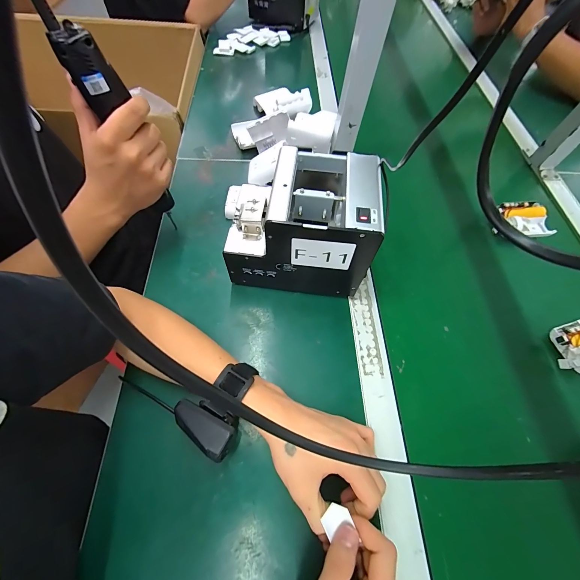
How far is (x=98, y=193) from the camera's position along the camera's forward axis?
333 mm

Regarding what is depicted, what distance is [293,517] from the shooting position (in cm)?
28.3

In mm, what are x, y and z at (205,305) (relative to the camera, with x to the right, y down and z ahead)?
(-119, 21, 384)

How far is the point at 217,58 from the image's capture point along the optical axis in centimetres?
72.3

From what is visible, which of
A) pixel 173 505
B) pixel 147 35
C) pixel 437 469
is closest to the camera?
pixel 437 469

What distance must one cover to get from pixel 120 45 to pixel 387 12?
0.752 m

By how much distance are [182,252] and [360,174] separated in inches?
11.14

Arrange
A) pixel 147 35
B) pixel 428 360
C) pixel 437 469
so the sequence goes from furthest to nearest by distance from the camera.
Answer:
1. pixel 147 35
2. pixel 428 360
3. pixel 437 469

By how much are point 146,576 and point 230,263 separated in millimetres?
325

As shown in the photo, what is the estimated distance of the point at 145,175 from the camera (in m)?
0.324

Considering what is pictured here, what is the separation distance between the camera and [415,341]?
0.394m

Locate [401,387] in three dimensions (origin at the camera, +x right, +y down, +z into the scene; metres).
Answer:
(0.146, 0.128, 0.360)

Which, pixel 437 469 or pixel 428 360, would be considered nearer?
pixel 437 469

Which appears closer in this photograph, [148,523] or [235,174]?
[148,523]

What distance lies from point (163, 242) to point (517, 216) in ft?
1.935

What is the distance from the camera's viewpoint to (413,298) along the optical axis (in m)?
0.417

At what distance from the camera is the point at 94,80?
27.0 centimetres

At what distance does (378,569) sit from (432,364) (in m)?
0.240

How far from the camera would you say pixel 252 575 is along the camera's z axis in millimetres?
262

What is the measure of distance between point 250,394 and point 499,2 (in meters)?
1.161

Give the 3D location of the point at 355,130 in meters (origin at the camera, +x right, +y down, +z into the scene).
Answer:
(0.119, -0.288, 0.496)

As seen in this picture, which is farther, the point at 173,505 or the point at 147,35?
the point at 147,35

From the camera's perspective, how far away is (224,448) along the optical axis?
10.63 inches
